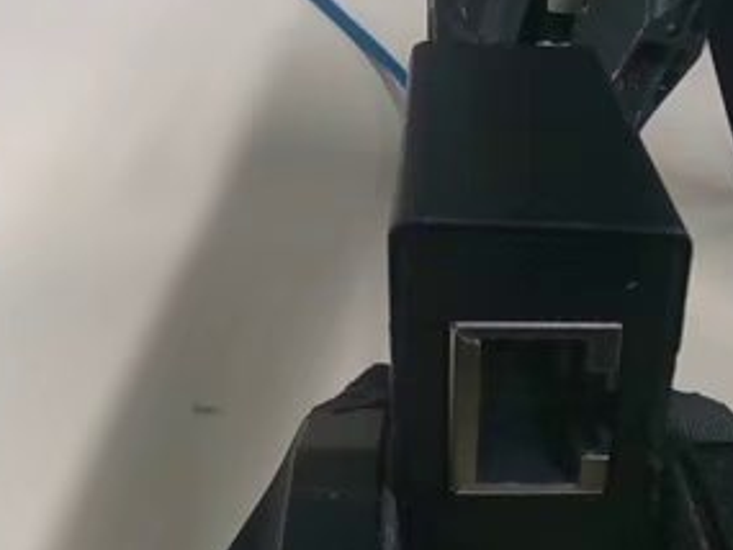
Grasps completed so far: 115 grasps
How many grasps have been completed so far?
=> So far, 115 grasps have been completed.
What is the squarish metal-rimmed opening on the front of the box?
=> An Ethernet-style socket
What's the depth of the spot at pixel (623, 129) in this frame (m)? Round it. Number only.
=> 0.09
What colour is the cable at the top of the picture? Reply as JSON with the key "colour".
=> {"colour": "blue"}
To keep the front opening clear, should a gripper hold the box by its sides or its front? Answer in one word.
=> Sides
